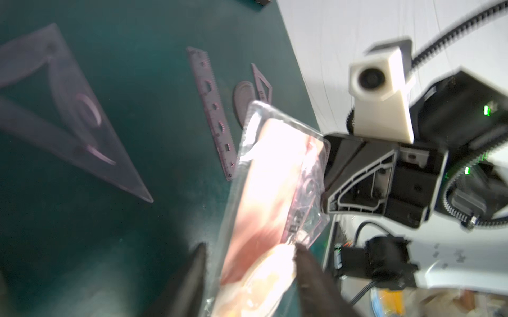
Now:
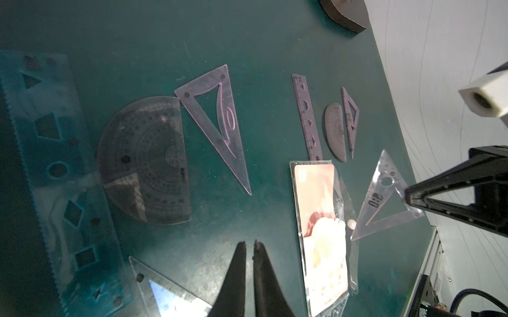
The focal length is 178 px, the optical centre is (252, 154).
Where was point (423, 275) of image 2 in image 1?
[335, 223]
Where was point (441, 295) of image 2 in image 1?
[348, 232]
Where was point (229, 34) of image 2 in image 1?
out of view
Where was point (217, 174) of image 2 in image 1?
[62, 203]
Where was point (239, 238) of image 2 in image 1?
[122, 278]
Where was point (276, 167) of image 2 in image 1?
[173, 167]
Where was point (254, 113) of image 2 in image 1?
[128, 102]
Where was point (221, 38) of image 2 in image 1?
out of view
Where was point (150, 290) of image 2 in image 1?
out of view
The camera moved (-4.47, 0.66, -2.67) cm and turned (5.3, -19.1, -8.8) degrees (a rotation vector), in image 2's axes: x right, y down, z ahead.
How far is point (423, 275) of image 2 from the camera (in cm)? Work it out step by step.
Same point in image 1: (335, 223)
Lens distortion: small, but non-square pixels can throw off triangulation
Depth: about 40.8 cm
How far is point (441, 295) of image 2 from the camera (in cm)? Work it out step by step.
Same point in image 1: (348, 232)
Lens distortion: small, but non-square pixels can throw off triangulation
Depth: about 45.3 cm
